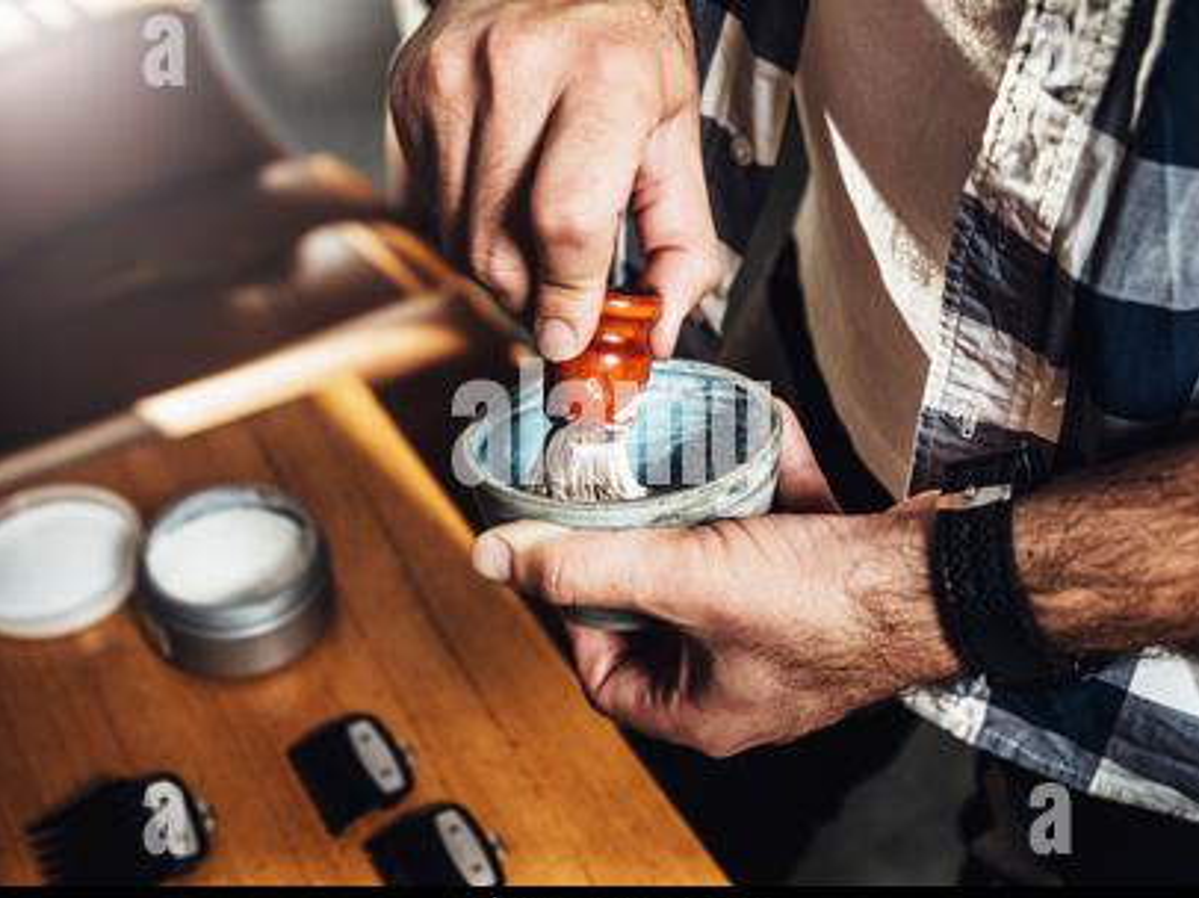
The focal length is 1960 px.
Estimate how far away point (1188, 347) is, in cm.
57.9
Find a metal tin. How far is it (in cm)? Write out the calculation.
Location: (249, 615)
Endpoints: (149, 639), (326, 553)
Size in pixels = √((326 - 149)² + (639 - 553)²) = 197 px
True size ≈ 7.4 cm
Distance = focal length × true size / size in pixels = 1960 × 7.4 / 197 = 73.6 cm
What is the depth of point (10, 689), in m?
0.751
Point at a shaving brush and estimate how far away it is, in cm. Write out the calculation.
Location: (598, 406)
Endpoints: (571, 500), (633, 293)
Size in pixels = √((633 - 571)² + (500 - 293)²) = 216 px
True size ≈ 6.4 cm
Distance = focal length × true size / size in pixels = 1960 × 6.4 / 216 = 58.1 cm
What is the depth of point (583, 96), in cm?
60.5
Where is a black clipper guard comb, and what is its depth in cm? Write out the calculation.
Location: (122, 834)
Endpoints: (31, 849), (211, 819)
Size in pixels = √((211 - 31)² + (849 - 819)²) = 182 px
True size ≈ 6.4 cm
Distance = focal length × true size / size in pixels = 1960 × 6.4 / 182 = 68.9 cm
